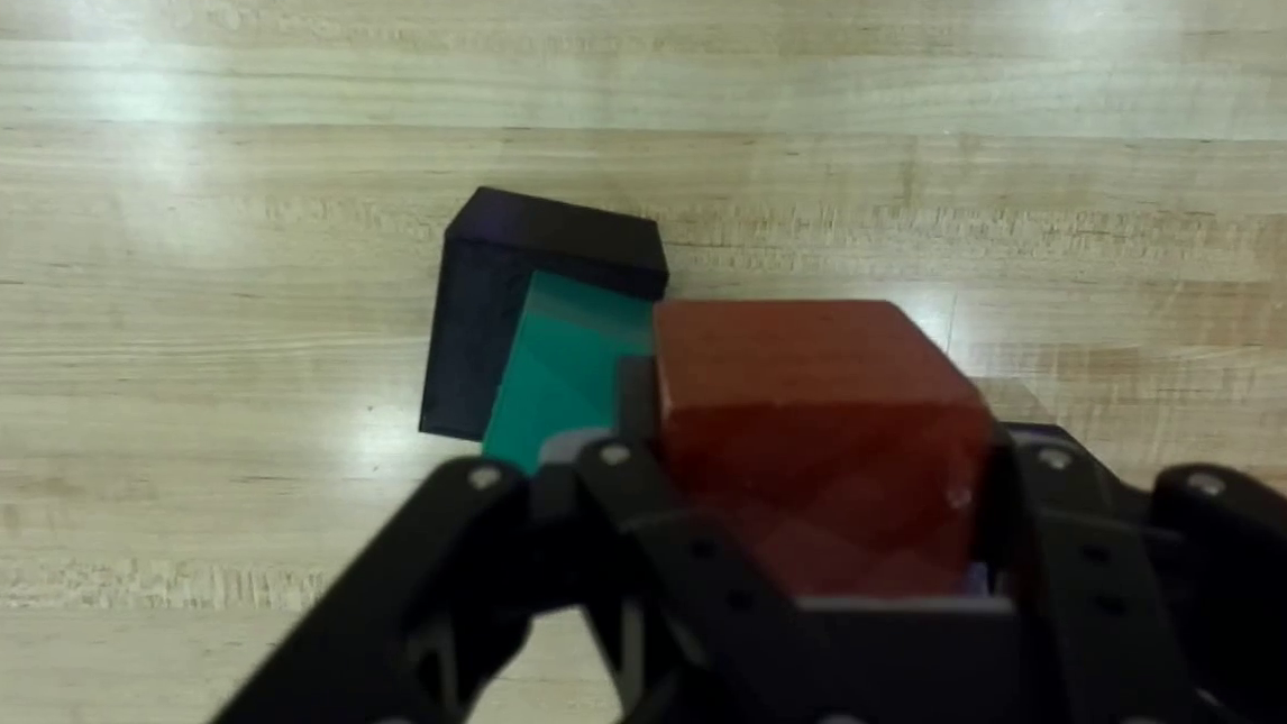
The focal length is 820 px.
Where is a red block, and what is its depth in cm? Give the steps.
Location: (814, 387)
Endpoints: (660, 448), (988, 448)
Apparent size = 988 - 660 = 328 px
True size: about 5.2 cm
Depth = focal length * true size / apparent size = 820 * 5.2 / 328 = 13.0 cm
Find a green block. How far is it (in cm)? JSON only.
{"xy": [568, 355], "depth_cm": 20.0}
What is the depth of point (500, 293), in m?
0.239
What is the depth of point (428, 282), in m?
0.312
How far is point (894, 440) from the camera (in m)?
0.129
